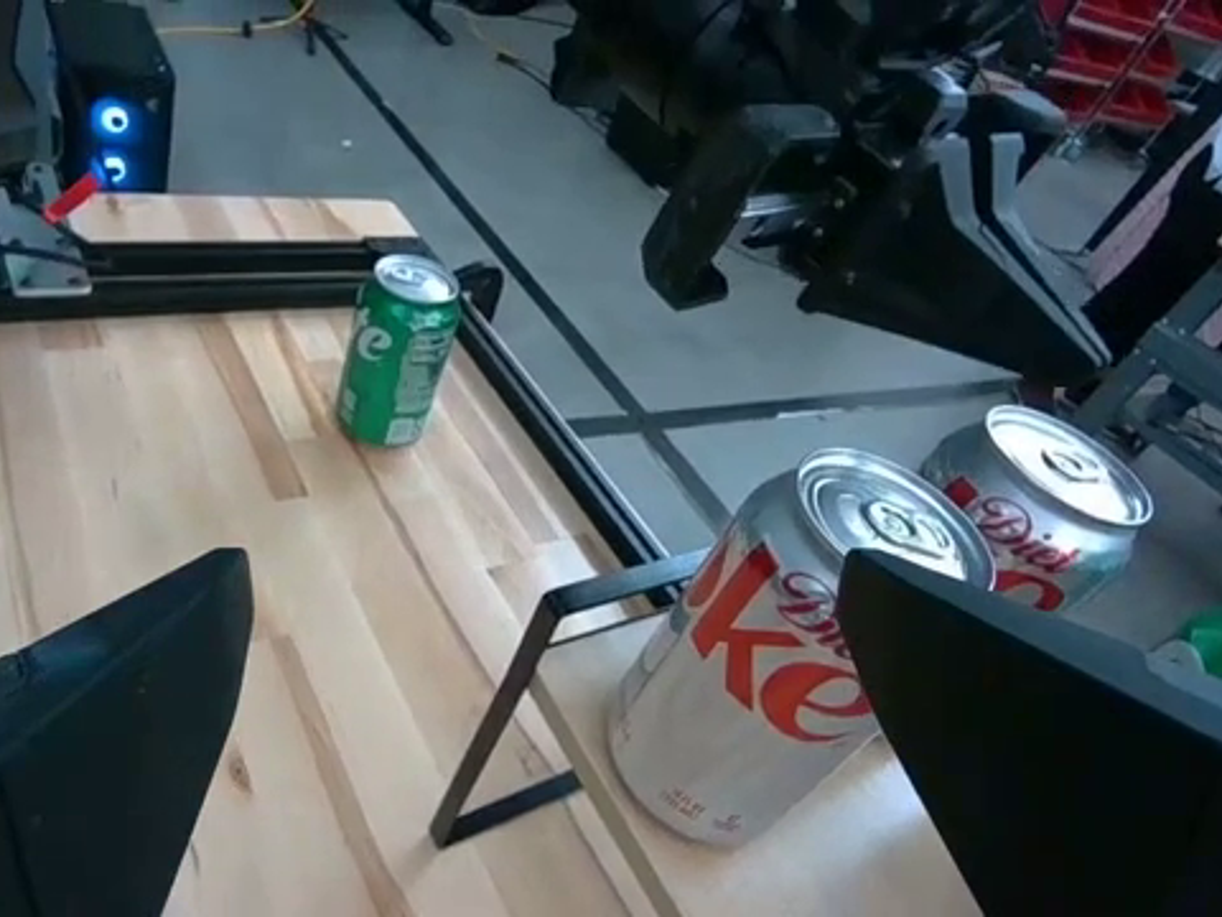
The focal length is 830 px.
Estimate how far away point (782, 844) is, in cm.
26.9
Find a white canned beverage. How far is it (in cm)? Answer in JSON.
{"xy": [739, 714], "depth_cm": 22.2}
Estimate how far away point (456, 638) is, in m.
0.475
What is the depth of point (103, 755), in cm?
7.1
